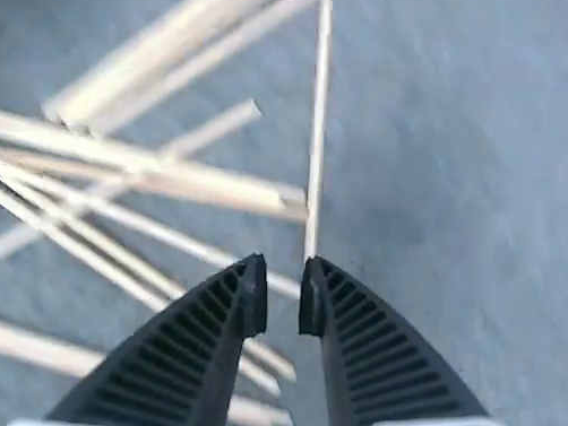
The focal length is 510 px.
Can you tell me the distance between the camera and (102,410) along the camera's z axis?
8.4cm

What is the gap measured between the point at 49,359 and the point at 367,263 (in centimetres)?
17.9

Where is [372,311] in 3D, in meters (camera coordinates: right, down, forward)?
(0.019, 0.021, 0.109)

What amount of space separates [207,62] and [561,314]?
30.0 centimetres

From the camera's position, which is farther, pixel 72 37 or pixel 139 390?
pixel 72 37

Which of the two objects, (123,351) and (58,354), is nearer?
(123,351)

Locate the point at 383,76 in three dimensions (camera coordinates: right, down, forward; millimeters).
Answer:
(61, -85, 313)

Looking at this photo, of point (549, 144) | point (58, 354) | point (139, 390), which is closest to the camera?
point (139, 390)

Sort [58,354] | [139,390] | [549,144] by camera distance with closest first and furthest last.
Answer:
[139,390]
[58,354]
[549,144]

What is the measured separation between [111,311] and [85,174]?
0.228ft

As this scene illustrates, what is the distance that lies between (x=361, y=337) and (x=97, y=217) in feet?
0.623

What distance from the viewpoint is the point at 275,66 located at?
0.289 metres

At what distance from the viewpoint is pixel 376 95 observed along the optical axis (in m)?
0.312

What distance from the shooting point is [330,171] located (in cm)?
30.3

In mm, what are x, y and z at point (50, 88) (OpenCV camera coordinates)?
(-116, -62, 255)

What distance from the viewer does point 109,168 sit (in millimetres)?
258

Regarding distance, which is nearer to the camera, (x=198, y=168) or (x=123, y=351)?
(x=123, y=351)

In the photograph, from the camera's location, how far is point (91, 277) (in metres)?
0.259

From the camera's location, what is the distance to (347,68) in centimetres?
30.5

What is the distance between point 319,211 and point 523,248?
15.7 centimetres

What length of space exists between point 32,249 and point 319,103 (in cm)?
17.0

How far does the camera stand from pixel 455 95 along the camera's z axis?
0.333 m

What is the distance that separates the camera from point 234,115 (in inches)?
11.07
